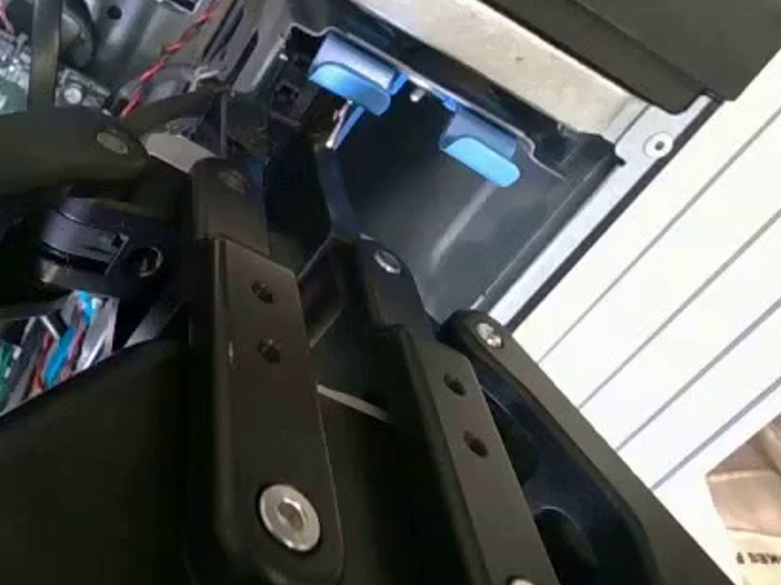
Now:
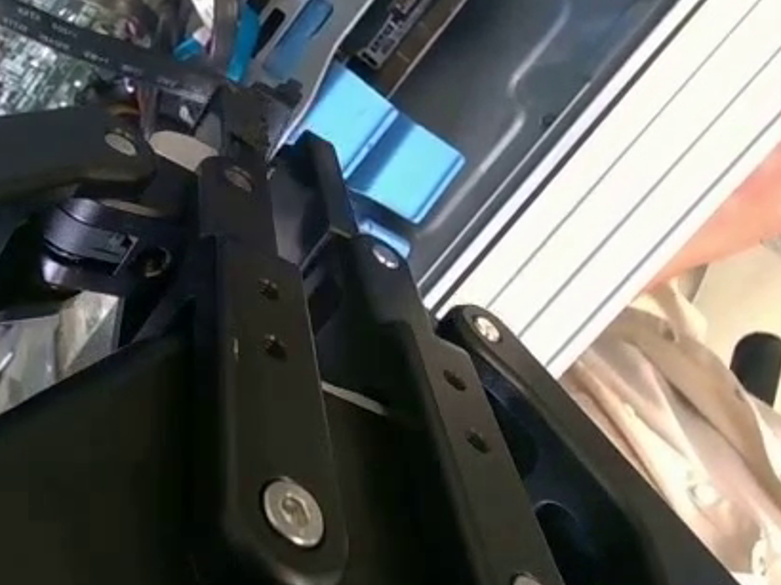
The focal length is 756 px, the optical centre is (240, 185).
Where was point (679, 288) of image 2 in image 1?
out of view
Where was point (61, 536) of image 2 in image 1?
on the gripper
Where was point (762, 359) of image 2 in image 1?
out of view
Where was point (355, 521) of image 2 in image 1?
on the gripper
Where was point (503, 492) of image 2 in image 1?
on the gripper
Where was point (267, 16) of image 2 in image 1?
hidden
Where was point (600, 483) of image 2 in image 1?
on the gripper
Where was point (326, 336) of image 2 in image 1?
on the gripper
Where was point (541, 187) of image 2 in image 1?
hidden
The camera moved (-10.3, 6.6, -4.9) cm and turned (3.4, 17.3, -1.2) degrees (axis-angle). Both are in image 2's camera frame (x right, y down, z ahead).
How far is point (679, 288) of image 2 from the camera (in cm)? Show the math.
In image 1: out of view, so can't triangulate
Estimated depth ≈ 84.9 cm
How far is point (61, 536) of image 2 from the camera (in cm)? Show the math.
In image 1: it moves with the camera, so can't triangulate
Estimated depth ≈ 6.0 cm
